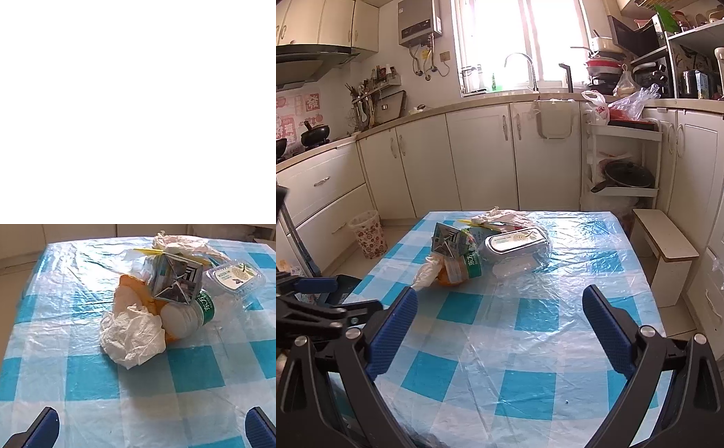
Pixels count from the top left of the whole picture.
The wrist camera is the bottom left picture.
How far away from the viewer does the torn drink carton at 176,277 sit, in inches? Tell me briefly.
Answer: 8.4 inches or so.
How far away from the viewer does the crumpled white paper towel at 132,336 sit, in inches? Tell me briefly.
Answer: 8.9 inches or so.
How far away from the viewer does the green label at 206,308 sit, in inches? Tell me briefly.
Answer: 9.4 inches or so.
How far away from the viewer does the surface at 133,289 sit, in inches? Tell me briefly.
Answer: 10.1 inches or so.
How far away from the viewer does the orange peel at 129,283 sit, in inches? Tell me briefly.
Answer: 10.1 inches or so.
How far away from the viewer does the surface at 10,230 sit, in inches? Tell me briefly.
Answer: 37.9 inches or so.
